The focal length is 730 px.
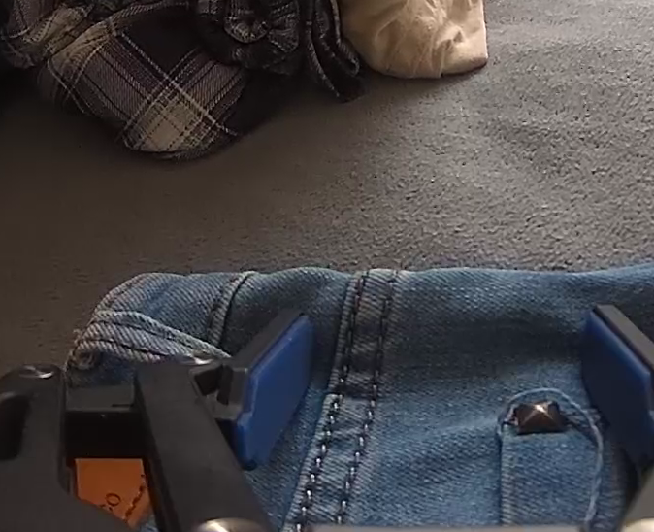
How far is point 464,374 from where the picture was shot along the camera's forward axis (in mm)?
143

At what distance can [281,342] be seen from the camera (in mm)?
126

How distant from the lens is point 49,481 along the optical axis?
0.073 m

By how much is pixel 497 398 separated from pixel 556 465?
0.019 m

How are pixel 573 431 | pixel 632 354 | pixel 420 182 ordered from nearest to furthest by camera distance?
pixel 632 354 < pixel 573 431 < pixel 420 182

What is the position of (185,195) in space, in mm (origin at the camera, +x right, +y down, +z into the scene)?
(-49, -23, 244)

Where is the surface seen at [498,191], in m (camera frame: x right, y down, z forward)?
(0.049, -0.021, 0.205)

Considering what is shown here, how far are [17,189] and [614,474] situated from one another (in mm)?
248

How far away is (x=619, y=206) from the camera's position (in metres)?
0.187

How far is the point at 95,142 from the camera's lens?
287 millimetres

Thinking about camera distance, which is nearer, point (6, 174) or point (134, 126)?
point (134, 126)

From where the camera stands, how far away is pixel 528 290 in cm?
14.5

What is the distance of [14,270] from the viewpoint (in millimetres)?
243

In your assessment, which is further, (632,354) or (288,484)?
(288,484)

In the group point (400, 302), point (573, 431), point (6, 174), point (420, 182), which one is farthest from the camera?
point (6, 174)

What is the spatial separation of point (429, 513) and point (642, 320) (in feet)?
0.191

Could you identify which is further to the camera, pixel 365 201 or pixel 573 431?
pixel 365 201

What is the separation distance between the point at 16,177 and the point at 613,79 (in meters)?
0.238

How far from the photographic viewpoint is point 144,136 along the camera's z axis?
25.7cm

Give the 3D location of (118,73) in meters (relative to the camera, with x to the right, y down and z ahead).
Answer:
(-0.078, -0.068, 0.253)

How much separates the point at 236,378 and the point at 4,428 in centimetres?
3.6

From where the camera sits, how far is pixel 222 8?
0.826ft

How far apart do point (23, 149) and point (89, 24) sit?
0.072m
